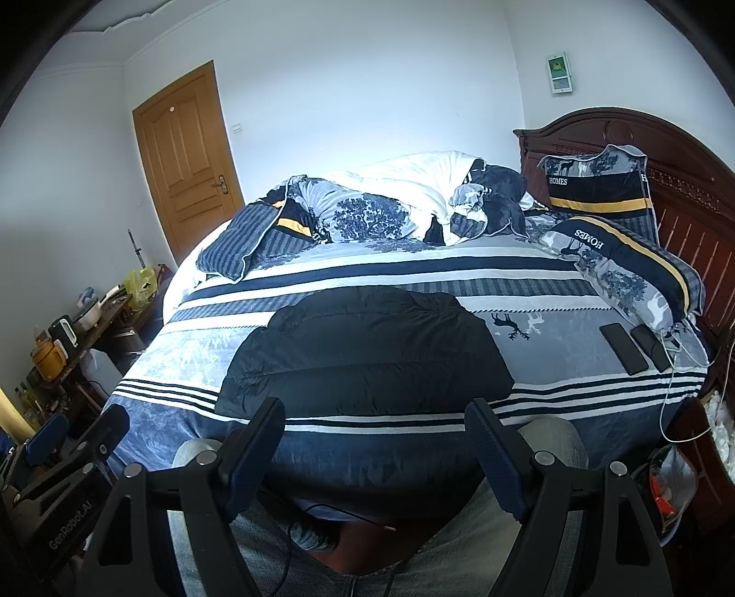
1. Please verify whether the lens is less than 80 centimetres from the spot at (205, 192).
No.
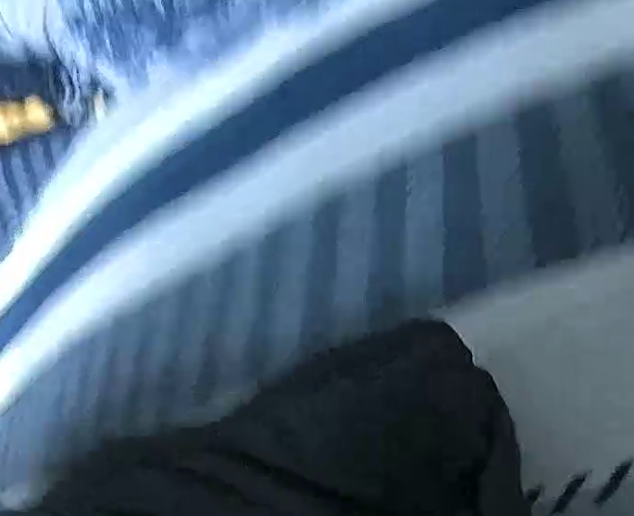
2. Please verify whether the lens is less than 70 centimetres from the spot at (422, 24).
Yes.
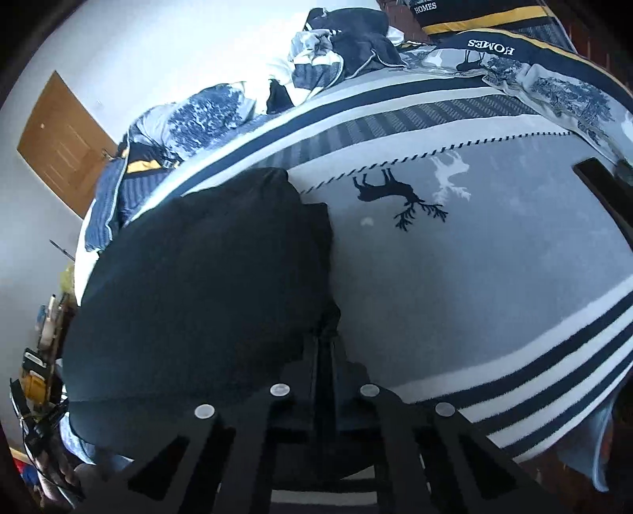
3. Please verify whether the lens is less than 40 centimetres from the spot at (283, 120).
No.
